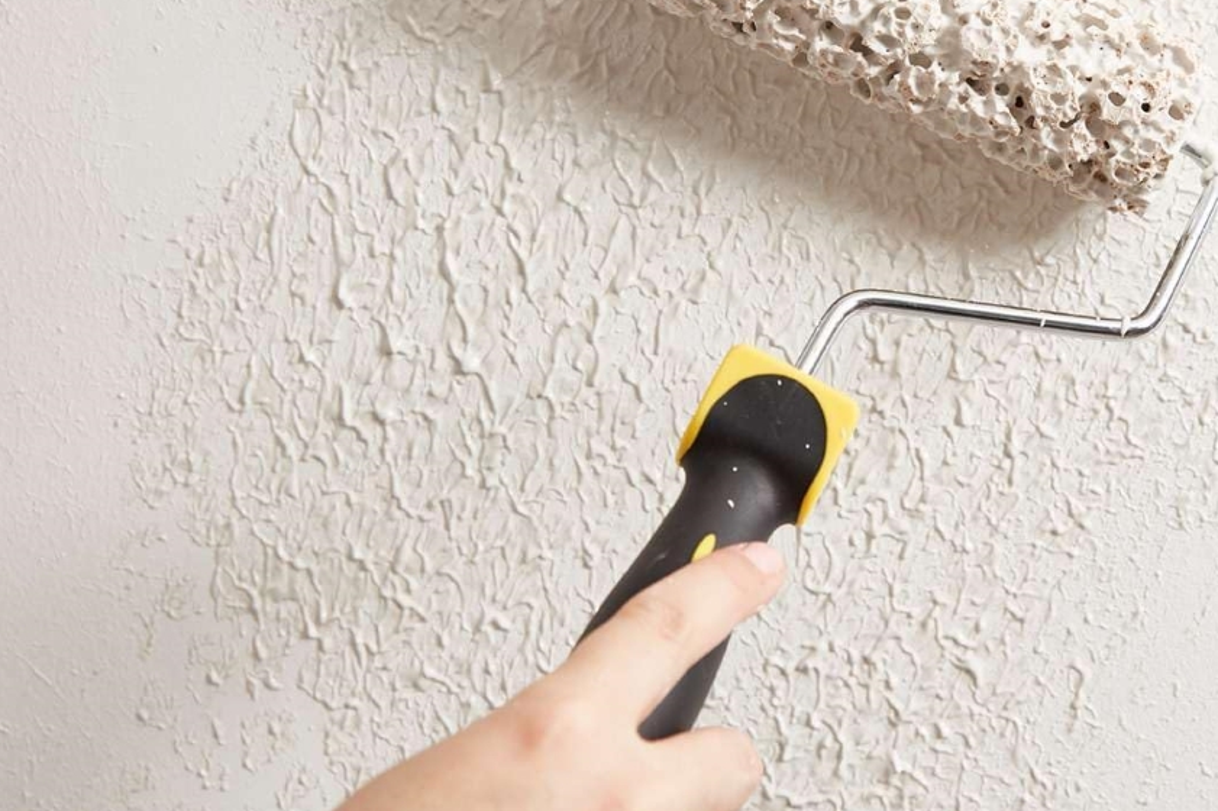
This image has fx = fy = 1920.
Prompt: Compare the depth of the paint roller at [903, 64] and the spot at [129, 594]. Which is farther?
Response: spot at [129, 594]

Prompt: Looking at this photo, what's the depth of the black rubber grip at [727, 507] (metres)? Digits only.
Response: 0.508

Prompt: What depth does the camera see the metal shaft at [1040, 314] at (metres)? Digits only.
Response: 0.573

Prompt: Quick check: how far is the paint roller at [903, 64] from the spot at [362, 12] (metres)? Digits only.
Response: 0.177

